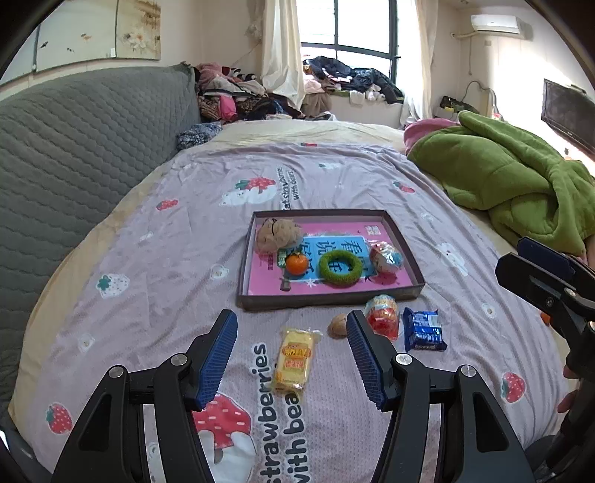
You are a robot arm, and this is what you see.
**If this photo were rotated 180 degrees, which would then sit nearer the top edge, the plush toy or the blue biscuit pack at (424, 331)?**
the blue biscuit pack

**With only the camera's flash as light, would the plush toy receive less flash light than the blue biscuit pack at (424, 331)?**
yes

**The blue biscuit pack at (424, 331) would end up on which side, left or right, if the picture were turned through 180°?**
left

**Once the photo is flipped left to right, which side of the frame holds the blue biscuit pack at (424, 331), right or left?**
left

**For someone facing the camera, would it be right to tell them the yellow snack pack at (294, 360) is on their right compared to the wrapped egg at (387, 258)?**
yes

